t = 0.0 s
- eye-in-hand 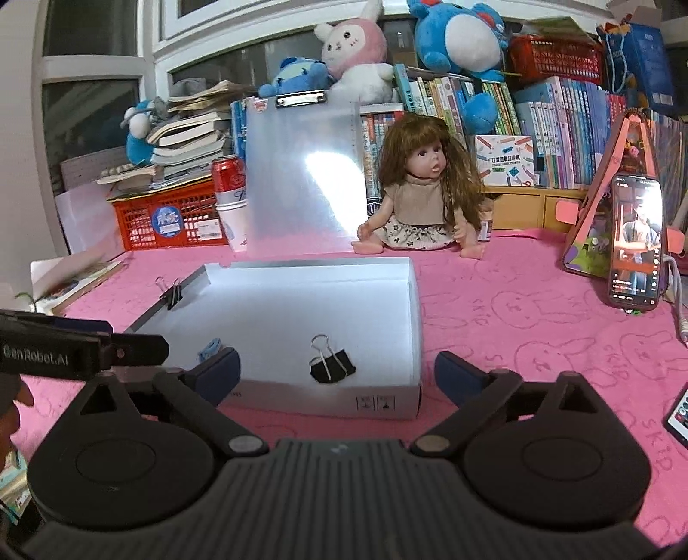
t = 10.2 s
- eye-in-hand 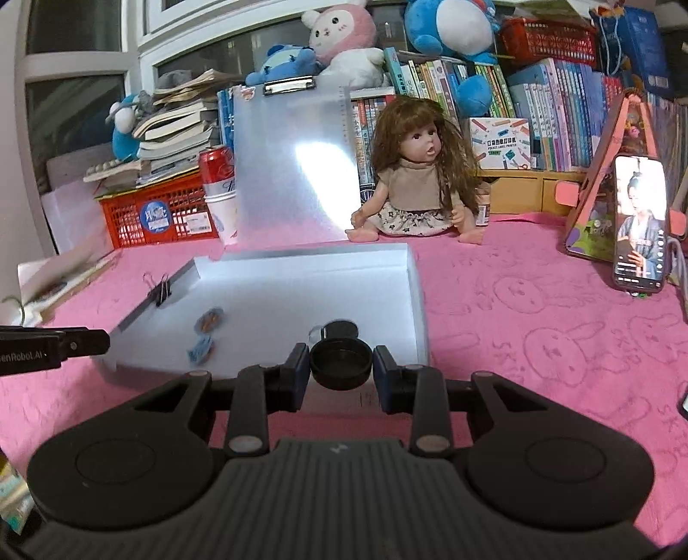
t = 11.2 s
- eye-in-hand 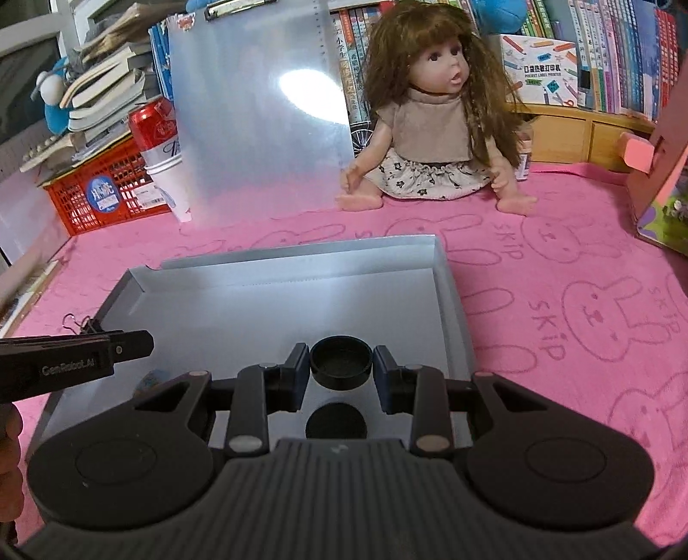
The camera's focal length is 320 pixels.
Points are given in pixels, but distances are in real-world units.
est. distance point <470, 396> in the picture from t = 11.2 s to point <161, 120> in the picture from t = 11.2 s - 435 millimetres
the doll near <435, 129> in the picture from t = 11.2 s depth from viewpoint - 313 millimetres
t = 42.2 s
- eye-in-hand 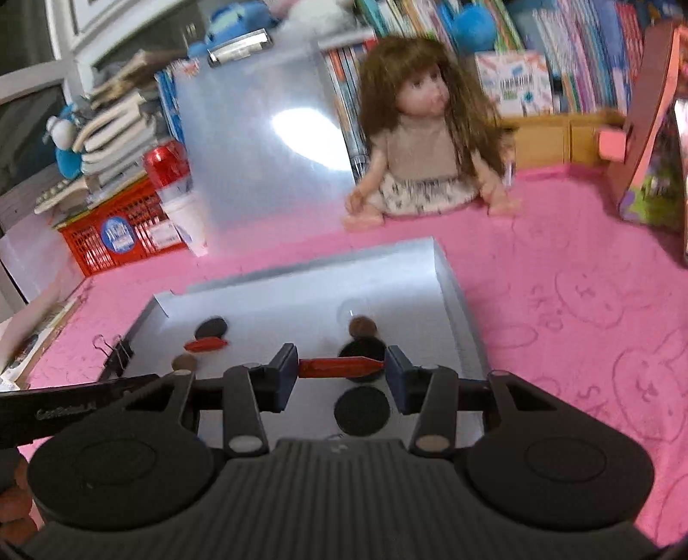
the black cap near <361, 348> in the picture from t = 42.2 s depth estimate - 217 millimetres
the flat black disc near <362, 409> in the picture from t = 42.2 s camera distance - 181 millimetres
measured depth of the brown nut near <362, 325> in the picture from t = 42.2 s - 231 millimetres
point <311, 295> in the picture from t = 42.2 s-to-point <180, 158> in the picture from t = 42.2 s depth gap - 105 millimetres
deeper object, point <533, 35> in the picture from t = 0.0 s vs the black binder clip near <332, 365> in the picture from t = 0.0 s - point <533, 35> in the picture from t = 0.0 s
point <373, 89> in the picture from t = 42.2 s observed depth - 317 millimetres
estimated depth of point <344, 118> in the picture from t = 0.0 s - 558 millimetres
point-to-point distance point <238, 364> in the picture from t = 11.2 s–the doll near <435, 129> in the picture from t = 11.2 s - 298 millimetres
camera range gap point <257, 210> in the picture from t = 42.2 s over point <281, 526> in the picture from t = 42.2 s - 389 millimetres
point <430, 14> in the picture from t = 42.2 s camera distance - 362 millimetres
